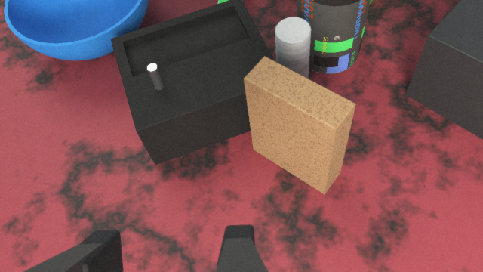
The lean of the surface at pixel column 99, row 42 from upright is 9°.
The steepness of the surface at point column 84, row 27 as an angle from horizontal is 0°.
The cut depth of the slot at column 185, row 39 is 0.6 centimetres.
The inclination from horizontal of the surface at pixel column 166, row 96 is 0°.
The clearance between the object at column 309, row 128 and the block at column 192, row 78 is 0.6 centimetres.
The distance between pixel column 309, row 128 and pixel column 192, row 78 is 10.0 centimetres.
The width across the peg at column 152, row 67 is 0.7 centimetres.
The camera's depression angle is 59°.
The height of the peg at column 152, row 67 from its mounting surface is 2.1 centimetres.
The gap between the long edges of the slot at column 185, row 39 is 3.7 centimetres.
